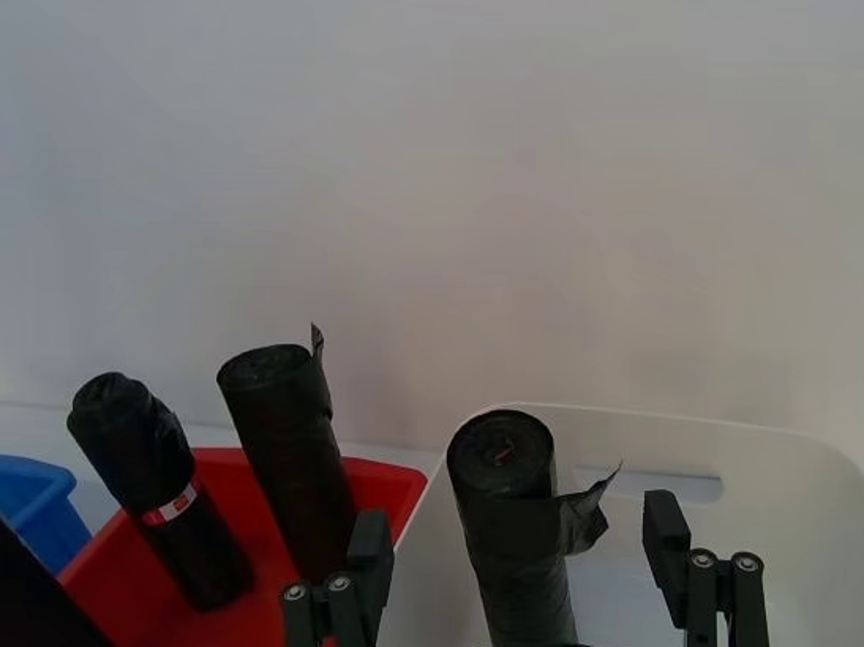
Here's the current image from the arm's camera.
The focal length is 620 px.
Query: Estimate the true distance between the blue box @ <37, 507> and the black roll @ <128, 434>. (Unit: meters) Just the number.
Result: 0.134
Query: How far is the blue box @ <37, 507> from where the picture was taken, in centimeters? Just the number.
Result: 37.2
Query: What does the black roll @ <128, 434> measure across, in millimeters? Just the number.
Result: 41
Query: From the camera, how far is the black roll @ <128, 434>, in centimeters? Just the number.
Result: 30.1
